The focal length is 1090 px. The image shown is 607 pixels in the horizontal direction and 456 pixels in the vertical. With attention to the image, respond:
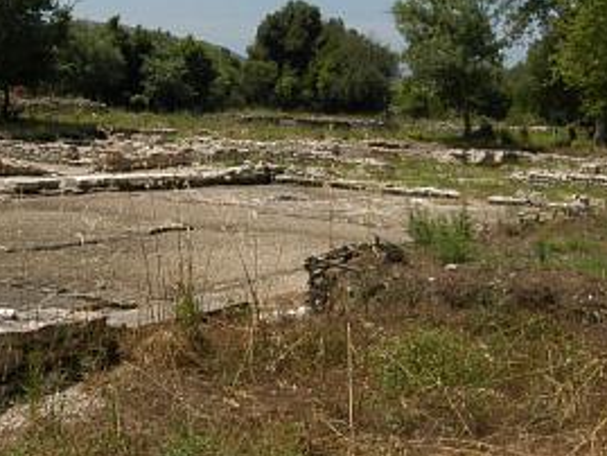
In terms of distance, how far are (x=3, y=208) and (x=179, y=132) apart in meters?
20.3

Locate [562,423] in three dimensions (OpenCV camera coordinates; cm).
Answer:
(165, 125, 712)

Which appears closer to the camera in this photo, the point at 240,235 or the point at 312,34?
the point at 240,235

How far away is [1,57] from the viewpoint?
130ft

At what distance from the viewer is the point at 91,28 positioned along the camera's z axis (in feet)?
197

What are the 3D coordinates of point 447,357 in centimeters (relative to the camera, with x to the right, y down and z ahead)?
(109, 99, 843)

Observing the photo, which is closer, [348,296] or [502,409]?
[502,409]

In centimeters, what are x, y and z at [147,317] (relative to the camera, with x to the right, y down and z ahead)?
(-156, 89, 1090)

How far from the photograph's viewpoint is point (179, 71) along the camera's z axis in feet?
193

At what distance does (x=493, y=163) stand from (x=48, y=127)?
16.6 metres

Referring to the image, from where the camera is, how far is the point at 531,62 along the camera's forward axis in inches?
1662

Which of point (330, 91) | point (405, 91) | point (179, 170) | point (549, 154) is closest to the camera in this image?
point (179, 170)

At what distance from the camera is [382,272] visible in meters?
11.6

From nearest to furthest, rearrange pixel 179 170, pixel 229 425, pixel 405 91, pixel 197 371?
pixel 229 425 → pixel 197 371 → pixel 179 170 → pixel 405 91

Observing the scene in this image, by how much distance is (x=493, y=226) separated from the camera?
18266 millimetres

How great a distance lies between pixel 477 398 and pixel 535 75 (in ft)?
117

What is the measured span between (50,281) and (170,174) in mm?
13233

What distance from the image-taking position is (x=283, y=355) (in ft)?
27.6

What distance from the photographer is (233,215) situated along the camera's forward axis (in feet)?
67.1

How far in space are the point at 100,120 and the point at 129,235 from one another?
1100 inches

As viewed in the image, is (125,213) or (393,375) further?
(125,213)

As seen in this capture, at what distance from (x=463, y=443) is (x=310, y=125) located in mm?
45037

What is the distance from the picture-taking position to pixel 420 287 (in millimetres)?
11068
